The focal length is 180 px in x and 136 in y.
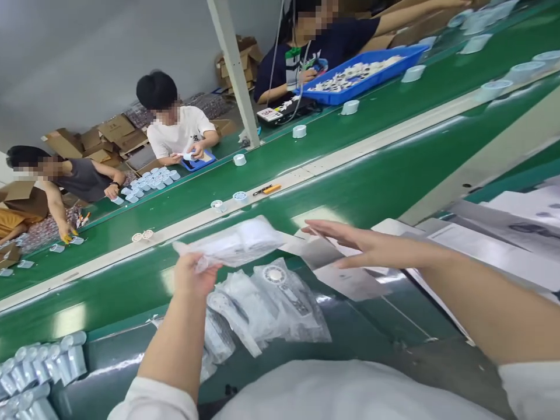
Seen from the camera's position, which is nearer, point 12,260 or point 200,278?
point 200,278

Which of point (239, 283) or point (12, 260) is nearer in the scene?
point (239, 283)

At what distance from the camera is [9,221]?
695mm

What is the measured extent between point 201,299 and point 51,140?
3793mm

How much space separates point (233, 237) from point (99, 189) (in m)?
1.360

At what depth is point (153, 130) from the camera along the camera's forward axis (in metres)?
0.948

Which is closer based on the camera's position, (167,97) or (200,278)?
(200,278)

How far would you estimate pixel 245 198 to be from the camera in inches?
30.71

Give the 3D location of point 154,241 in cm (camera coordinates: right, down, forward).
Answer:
(-51.2, 18.7, 67.9)

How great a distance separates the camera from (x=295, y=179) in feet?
2.821

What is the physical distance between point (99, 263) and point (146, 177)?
695 mm

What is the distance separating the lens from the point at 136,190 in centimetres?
84.9

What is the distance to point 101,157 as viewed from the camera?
208.3 cm

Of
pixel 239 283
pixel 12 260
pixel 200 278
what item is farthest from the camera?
pixel 12 260

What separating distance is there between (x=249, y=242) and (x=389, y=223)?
0.517 meters

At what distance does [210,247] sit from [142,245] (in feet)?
1.964

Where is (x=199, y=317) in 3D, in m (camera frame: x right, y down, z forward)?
(-0.120, 0.239, 0.282)

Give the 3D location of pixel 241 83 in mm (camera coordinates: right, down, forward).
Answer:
(-129, -625, 710)

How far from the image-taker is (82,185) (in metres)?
0.877

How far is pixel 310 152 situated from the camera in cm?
108.8

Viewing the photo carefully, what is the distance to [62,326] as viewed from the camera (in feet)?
7.743

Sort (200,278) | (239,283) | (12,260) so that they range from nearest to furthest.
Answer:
(200,278), (239,283), (12,260)

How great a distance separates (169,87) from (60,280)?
56.21 inches
